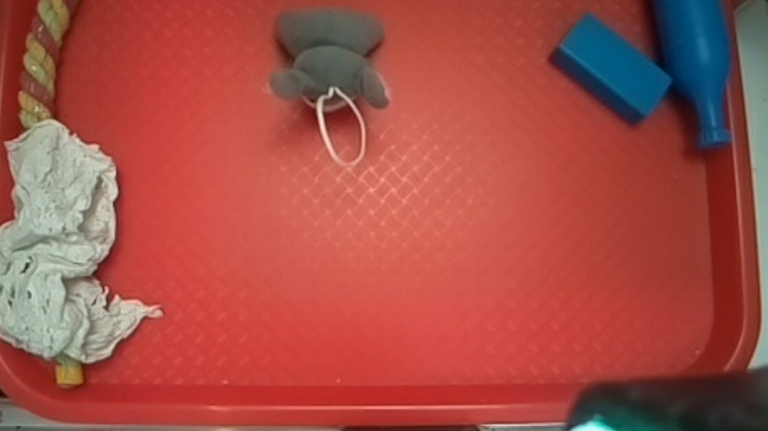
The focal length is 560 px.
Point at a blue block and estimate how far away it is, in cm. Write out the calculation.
Location: (612, 68)
Endpoints: (566, 34), (657, 103)
Size in pixels = sqrt((657 - 566)**2 + (103 - 34)**2) = 114 px
True size ~ 6.5 cm
Depth = focal length * true size / size in pixels = 560 * 6.5 / 114 = 31.9 cm
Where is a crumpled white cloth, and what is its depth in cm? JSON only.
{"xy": [48, 253], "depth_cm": 28.4}
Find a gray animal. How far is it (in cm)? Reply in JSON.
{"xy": [329, 53], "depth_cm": 29.2}
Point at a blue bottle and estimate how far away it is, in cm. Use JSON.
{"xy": [694, 39], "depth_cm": 29.5}
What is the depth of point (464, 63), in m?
0.319
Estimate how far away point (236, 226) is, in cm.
30.9
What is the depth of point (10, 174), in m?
0.296
